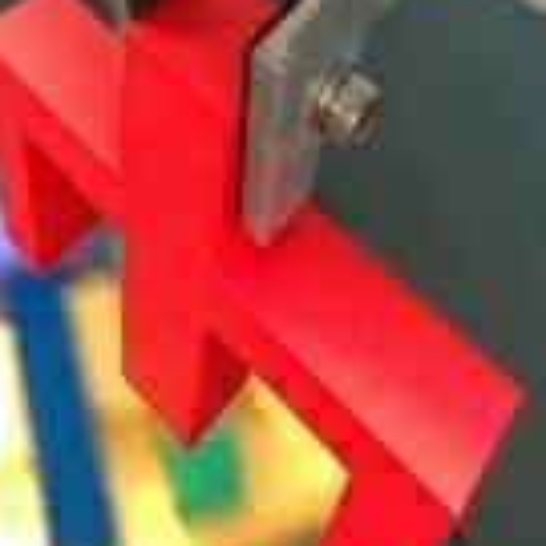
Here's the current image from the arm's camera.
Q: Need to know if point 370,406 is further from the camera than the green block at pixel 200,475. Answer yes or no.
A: no
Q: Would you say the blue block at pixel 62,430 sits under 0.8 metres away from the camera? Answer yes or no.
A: yes
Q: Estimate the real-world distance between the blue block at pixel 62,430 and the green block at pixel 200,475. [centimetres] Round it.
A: 8 centimetres
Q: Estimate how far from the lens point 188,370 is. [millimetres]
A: 176 millimetres
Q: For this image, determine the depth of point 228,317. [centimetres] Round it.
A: 15 centimetres
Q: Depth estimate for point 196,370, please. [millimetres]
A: 173 millimetres
